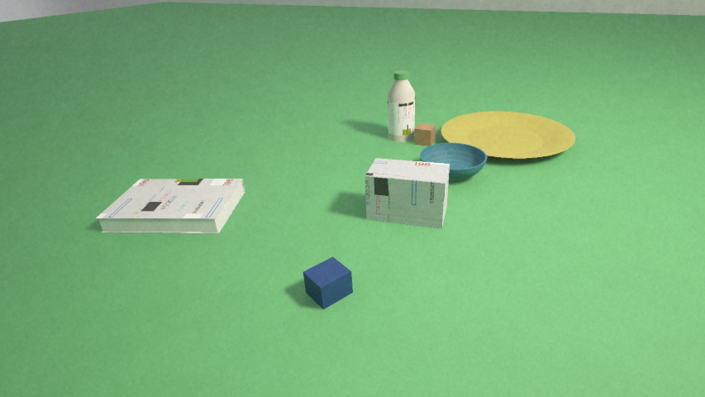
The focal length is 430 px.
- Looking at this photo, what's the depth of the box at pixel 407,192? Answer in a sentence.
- In camera coordinates, the box at pixel 407,192 has a depth of 61.8cm.
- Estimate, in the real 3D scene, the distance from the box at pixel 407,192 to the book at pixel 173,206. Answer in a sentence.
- The distance from the box at pixel 407,192 to the book at pixel 173,206 is 36.8cm.
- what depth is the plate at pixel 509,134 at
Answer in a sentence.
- Judging by eye, the plate at pixel 509,134 is 92.0cm from the camera.
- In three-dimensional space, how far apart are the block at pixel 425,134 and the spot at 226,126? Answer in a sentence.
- A string stretched from the block at pixel 425,134 to the spot at 226,126 would measure 50.2cm.
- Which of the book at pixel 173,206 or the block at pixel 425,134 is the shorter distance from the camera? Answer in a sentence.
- Of the block at pixel 425,134 and the book at pixel 173,206, the one nearer the lens is the book.
